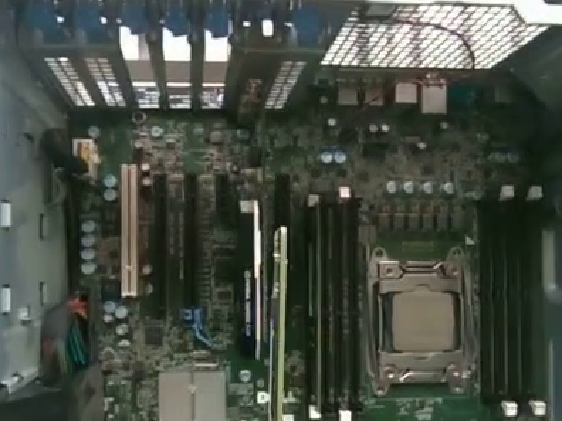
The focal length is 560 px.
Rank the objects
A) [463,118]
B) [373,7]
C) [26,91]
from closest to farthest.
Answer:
[373,7]
[26,91]
[463,118]

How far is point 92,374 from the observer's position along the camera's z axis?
1.016 feet

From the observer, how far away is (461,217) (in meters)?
0.405

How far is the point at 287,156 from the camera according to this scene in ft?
1.293

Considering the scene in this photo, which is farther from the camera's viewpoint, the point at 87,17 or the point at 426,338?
the point at 426,338

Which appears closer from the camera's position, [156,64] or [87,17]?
[87,17]

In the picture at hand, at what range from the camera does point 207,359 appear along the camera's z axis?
36.8 centimetres

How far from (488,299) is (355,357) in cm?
10.5

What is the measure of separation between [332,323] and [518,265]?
0.141 meters

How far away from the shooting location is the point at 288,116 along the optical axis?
39.7 centimetres

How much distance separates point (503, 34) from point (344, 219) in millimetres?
142

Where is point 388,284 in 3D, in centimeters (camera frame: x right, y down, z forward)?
(7.3, 5.1, 38.7)

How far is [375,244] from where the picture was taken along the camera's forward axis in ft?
1.298

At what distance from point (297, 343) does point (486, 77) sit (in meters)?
0.217

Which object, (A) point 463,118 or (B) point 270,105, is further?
(A) point 463,118

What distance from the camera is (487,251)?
0.407m

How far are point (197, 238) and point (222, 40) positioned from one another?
0.138m

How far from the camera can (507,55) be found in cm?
35.9

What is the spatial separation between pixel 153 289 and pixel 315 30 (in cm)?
19.2

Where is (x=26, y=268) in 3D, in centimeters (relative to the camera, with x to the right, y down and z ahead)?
(-12.9, 2.9, 27.5)

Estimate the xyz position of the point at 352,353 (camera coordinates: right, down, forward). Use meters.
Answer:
(0.049, 0.098, 0.382)

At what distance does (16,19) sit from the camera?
10.45 inches

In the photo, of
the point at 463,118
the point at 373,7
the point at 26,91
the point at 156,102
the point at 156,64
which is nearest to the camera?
the point at 373,7
